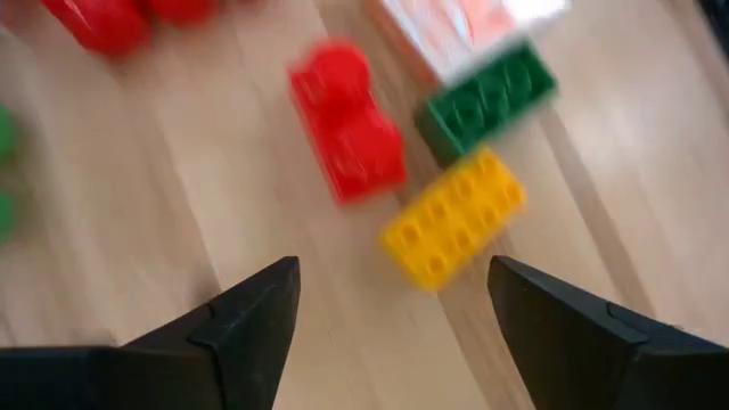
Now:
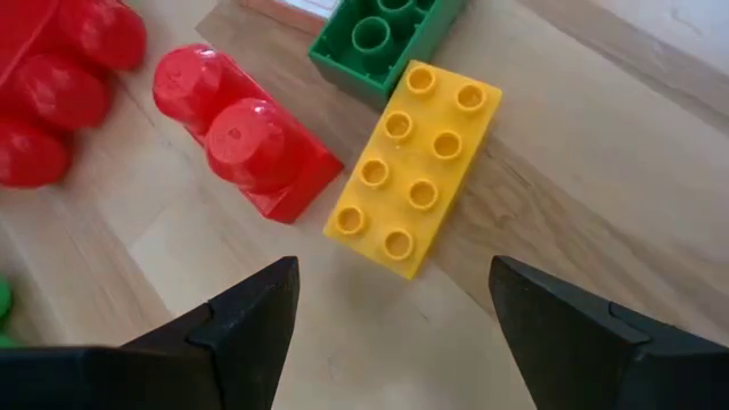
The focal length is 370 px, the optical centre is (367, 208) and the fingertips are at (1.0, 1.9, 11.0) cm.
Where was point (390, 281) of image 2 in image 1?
[398, 284]
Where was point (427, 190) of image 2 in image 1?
[465, 238]
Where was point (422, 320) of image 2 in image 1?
[409, 320]
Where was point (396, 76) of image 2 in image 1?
[474, 151]
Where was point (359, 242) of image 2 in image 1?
[407, 253]
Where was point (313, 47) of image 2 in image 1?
[429, 97]
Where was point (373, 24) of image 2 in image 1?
[471, 102]
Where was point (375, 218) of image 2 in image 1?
[426, 241]
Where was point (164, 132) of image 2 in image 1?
[251, 73]
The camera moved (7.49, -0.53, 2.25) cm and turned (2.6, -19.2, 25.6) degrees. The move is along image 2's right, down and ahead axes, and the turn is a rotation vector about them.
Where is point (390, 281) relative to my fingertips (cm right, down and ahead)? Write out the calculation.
In image 1: (398, 284)
Lens distortion: small
With the camera's turn undone = (398, 284) rotated by (-2.6, 19.2, -25.6) degrees = (567, 257)
Shift in x = 567 − 390 = 177 px
Pixels from centre = 567 − 367 = 200 px
Depth = (focal length × move right − pixels from centre × move ahead) / shift = (370 × 7.49 − 200 × 2.25) / 177 = (2771.3 − 450) / 177 = 2321.3 / 177 = 13.1 cm
Right of the camera = (x − centre x) × depth / focal length = (390 − 367) × 13.1 / 370 = 0.8 cm
Down from the camera = (y − centre y) × depth / focal length = (281 − 208) × 13.1 / 370 = 2.6 cm
Offset = (right, down, depth) − fingertips = (0.8, 2.6, 13.1) − (1.0, 1.9, 11.0) = (-0.2, 0.7, 2.1) cm
Between the fingers? no
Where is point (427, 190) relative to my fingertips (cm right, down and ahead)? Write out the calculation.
In image 1: (465, 238)
Lens distortion: small
With the camera's turn undone = (465, 238) rotated by (-2.6, 19.2, -25.6) degrees = (621, 177)
Shift in x = 621 − 427 = 194 px
Pixels from centre = 621 − 367 = 254 px
Depth = (focal length × move right − pixels from centre × move ahead) / shift = (370 × 7.49 − 254 × 2.25) / 194 = (2771.3 − 571.5) / 194 = 2199.8 / 194 = 11.3 cm
Right of the camera = (x − centre x) × depth / focal length = (427 − 367) × 11.3 / 370 = 1.8 cm
Down from the camera = (y − centre y) × depth / focal length = (190 − 208) × 11.3 / 370 = -0.5 cm
Offset = (right, down, depth) − fingertips = (1.8, -0.5, 11.3) − (1.0, 1.9, 11.0) = (0.8, -2.4, 0.3) cm
Between the fingers? no
